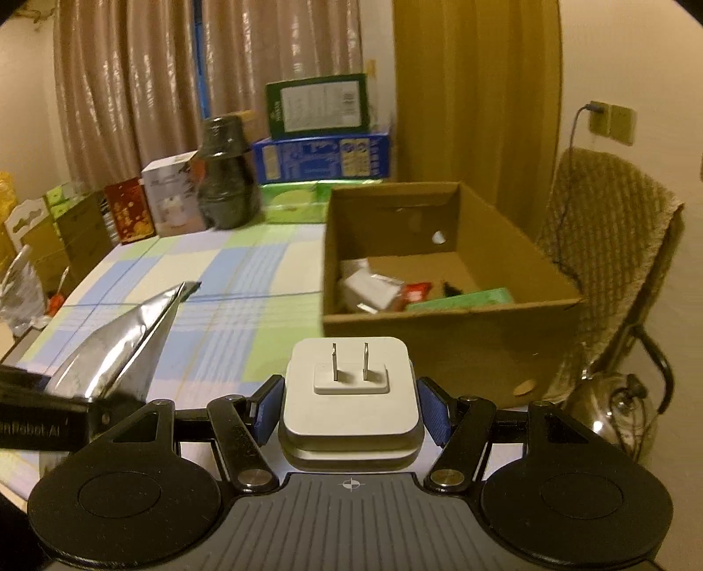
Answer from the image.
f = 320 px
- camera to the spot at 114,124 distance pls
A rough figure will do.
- I'd estimate 1.23 metres.
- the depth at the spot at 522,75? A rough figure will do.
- The spot at 522,75 sits about 0.64 metres away.
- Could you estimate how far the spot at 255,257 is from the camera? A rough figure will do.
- It's roughly 0.58 metres from the lens.
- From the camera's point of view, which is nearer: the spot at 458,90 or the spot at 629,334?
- The spot at 629,334.
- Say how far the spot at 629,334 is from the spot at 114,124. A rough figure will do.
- ~2.25 metres
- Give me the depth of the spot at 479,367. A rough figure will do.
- Somewhere near 0.25 metres.
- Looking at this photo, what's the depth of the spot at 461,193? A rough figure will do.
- Roughly 0.48 metres from the viewpoint.
